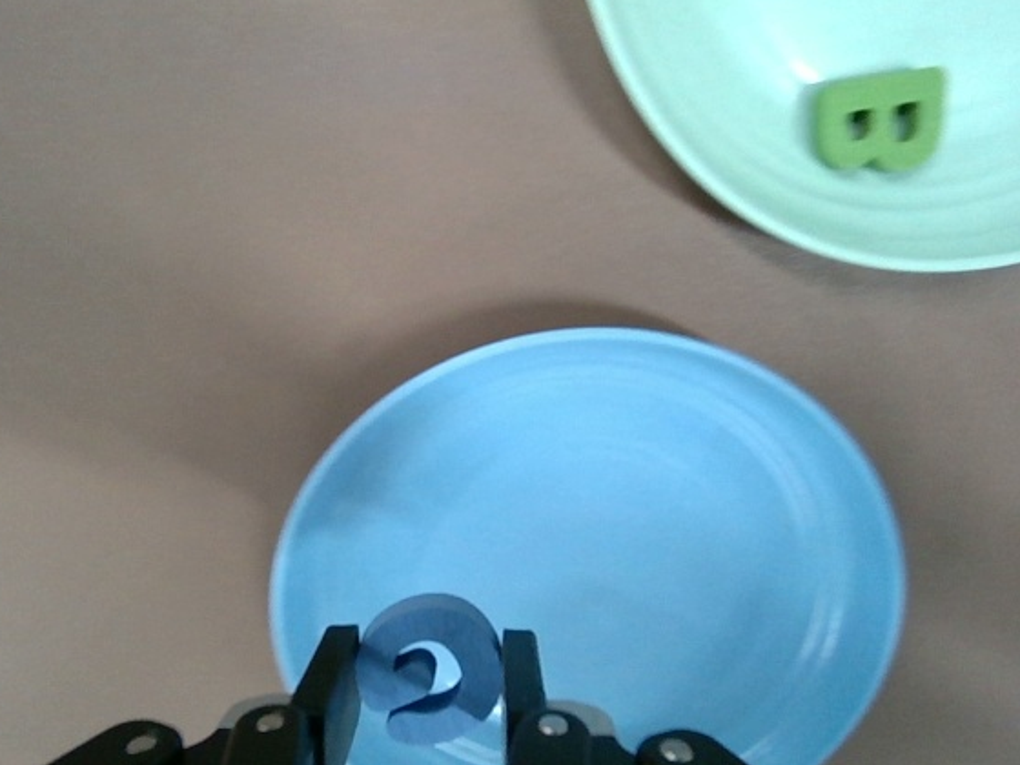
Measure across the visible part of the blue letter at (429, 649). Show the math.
Real size ≈ 3.3 cm
Opposite edges: (429, 594), (429, 745)
Size in the image = 745 − 594 = 151 px
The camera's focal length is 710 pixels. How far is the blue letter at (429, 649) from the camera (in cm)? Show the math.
Depth = focal length × real size / size in the image = 710 × 3.3 / 151 = 15.5 cm
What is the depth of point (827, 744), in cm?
23.4
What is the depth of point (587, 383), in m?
0.210
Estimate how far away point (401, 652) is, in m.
0.151
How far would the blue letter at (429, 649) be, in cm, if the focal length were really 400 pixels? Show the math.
Depth = focal length × real size / size in the image = 400 × 3.3 / 151 = 8.7 cm
